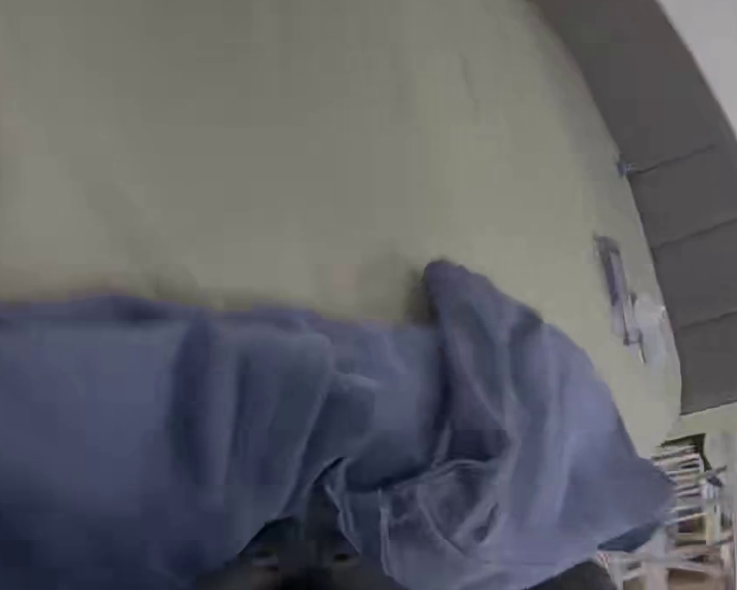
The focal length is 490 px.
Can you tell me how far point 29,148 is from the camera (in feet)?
0.360

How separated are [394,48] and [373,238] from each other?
16.8cm

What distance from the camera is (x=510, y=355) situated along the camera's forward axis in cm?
21.4

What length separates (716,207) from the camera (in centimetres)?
80.8

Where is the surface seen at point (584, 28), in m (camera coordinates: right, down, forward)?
(0.534, -0.639, 1.007)

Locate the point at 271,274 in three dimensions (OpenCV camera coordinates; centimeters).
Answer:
(-3.4, -0.7, 17.1)

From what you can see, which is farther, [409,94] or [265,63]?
[409,94]

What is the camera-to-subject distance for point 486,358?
20.4 centimetres

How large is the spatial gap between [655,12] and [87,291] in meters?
1.274

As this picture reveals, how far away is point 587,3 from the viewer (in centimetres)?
100.7

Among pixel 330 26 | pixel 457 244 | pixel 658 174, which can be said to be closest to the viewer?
pixel 330 26

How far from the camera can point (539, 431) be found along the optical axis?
0.207m

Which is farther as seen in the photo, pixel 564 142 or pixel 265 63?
pixel 564 142

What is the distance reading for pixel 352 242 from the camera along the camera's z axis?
0.695 feet

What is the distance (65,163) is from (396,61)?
24.5 cm

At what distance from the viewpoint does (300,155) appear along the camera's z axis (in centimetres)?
20.0

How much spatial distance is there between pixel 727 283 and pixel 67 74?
102.6cm

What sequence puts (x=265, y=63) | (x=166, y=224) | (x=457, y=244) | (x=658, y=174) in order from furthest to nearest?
(x=658, y=174), (x=457, y=244), (x=265, y=63), (x=166, y=224)

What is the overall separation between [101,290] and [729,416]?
107.1 centimetres

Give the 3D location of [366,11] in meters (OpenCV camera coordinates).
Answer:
(0.004, -0.192, 0.299)

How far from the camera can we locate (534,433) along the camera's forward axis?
0.206m

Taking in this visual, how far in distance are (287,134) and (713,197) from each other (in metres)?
0.955
